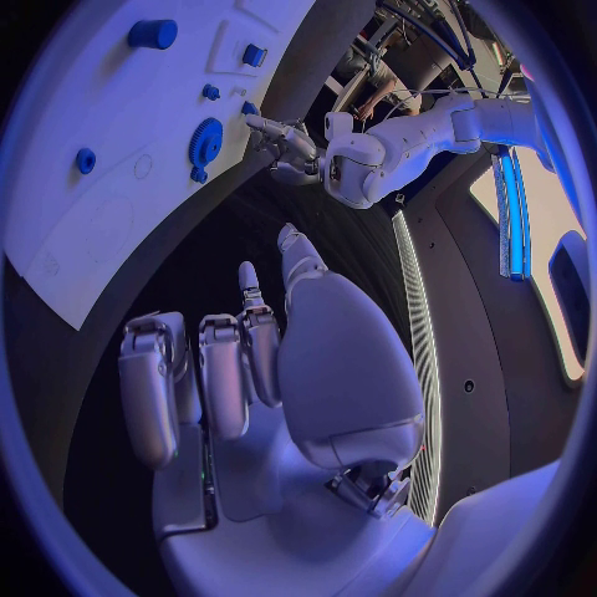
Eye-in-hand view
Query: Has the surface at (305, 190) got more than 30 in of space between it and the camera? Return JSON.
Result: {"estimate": true}
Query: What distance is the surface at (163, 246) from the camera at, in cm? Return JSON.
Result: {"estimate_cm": 24.9}
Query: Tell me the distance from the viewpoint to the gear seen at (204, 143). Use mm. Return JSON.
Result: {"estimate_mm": 167}
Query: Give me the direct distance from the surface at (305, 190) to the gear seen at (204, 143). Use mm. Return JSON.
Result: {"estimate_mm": 1050}
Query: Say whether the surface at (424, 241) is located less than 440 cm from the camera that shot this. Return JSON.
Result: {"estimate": true}
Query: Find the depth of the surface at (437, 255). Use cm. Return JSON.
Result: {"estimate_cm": 153.4}
